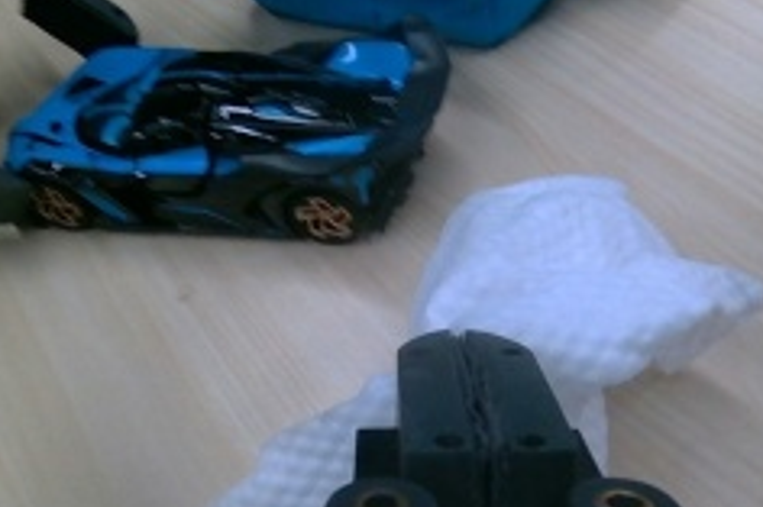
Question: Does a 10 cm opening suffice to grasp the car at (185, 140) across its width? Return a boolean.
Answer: True

